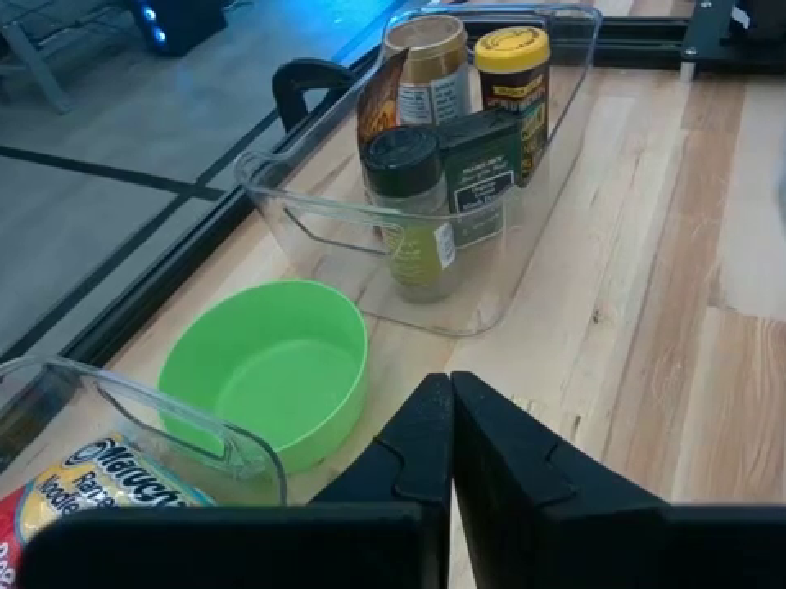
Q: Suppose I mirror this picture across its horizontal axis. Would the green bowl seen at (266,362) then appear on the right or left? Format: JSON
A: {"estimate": "left"}
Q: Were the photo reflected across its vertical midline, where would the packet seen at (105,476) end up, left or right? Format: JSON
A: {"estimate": "right"}
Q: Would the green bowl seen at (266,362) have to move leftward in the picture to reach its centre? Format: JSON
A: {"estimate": "no"}
